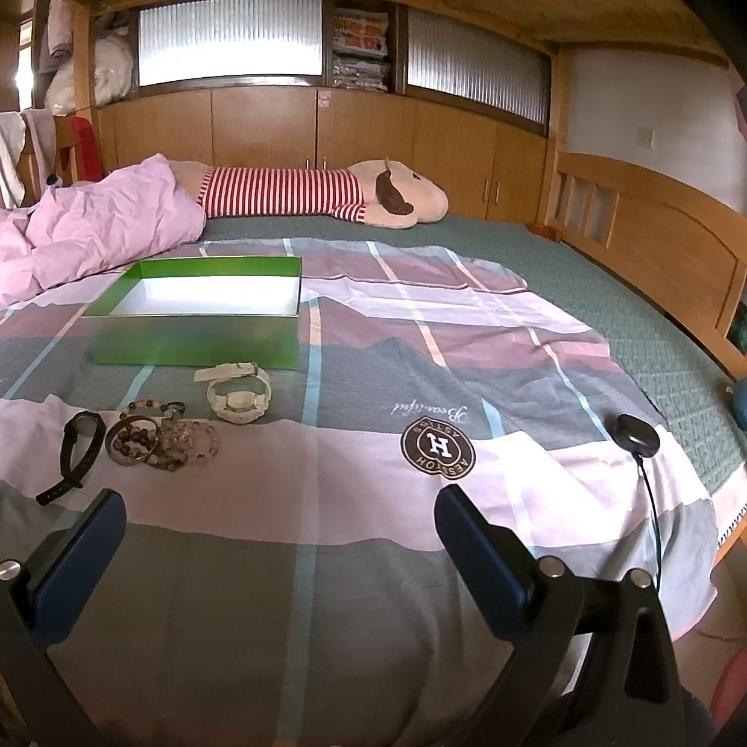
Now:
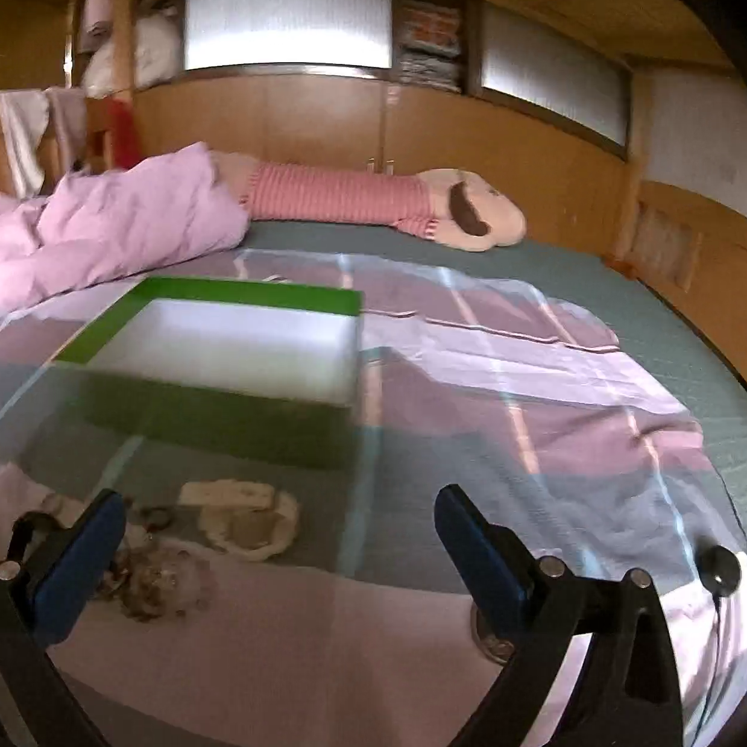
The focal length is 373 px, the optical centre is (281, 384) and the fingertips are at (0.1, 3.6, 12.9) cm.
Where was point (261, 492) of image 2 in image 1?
[248, 365]
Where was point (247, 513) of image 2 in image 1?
[240, 380]
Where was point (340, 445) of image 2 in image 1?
[292, 354]
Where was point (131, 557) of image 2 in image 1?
[159, 429]
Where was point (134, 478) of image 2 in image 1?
[151, 391]
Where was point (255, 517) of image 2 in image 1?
[245, 385]
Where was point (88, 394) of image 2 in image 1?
[108, 340]
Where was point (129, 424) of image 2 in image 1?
[141, 359]
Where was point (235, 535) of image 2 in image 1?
[231, 403]
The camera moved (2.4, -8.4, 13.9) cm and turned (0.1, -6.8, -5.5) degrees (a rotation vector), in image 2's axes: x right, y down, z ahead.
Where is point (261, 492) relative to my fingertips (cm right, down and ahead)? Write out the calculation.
In image 1: (248, 365)
Lens distortion: small
With the camera's turn undone = (248, 365) rotated by (-0.1, 6.8, 5.5) degrees = (294, 365)
Disparity in y = 365 - 492 = -127 px
Pixels from centre = 365 - 384 = -19 px
Depth = (focal length × move down - pixels from centre × move ahead) / disparity = (373 × (-8.4) - (-19) × 13.9) / (-127) = (-3133.2 - (-264.1)) / (-127) = -2869.1 / (-127) = 22.6 cm
Right of the camera ≈ -1.2 cm
Down from the camera ≈ 6.7 cm
Offset = (right, down, depth) - fingertips = (-1.2, 6.7, 22.6) - (0.1, 3.6, 12.9) = (-1.3, 3.1, 9.7) cm
Would the fingertips close on that exact spot? no
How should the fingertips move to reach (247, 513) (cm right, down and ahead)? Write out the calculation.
In image 1: (240, 380)
Lens distortion: small
With the camera's turn undone = (240, 380) rotated by (-0.1, 6.8, 5.5) degrees = (285, 379)
Disparity in y = 379 - 513 = -134 px
Pixels from centre = 379 - 384 = -5 px
Depth = (focal length × move down - pixels from centre × move ahead) / disparity = (373 × (-8.4) - (-5) × 13.9) / (-134) = (-3133.2 - (-69.5)) / (-134) = -3063.7 / (-134) = 22.9 cm
Right of the camera ≈ -2.2 cm
Down from the camera ≈ 8.2 cm
Offset = (right, down, depth) - fingertips = (-2.2, 8.2, 22.9) - (0.1, 3.6, 12.9) = (-2.3, 4.6, 10.0) cm
Would the fingertips close on that exact spot? no
